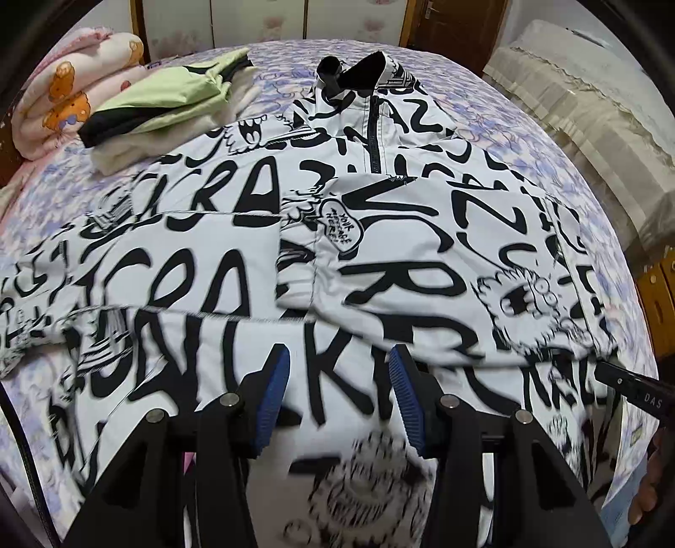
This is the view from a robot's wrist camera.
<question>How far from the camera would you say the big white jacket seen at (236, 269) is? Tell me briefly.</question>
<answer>About 20.1 cm.</answer>
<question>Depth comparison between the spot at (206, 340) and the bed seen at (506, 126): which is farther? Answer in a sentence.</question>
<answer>I'd go with the bed seen at (506, 126).</answer>
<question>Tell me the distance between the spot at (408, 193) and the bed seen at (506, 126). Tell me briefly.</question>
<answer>45.6 cm or so.</answer>
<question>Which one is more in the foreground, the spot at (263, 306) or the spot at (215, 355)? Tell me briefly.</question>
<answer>Going with the spot at (215, 355).</answer>
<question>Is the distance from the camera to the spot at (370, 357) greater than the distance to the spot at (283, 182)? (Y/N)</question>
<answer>N</answer>
